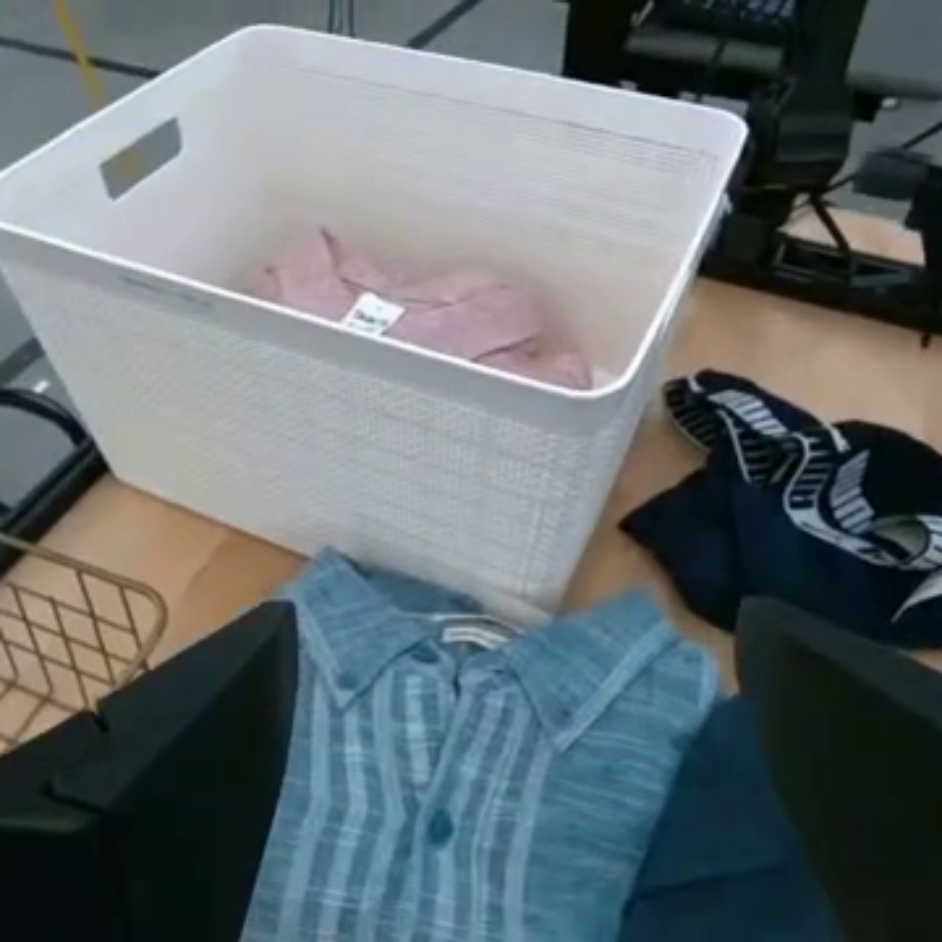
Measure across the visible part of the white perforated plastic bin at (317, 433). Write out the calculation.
Physical size ≈ 35.0 cm
Edge pixels: (254, 533), (388, 48)
Apparent size = √((388 − 254)² + (533 − 48)²) = 503 px
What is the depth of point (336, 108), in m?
0.63
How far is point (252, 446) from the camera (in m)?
0.48
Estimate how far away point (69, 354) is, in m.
0.49
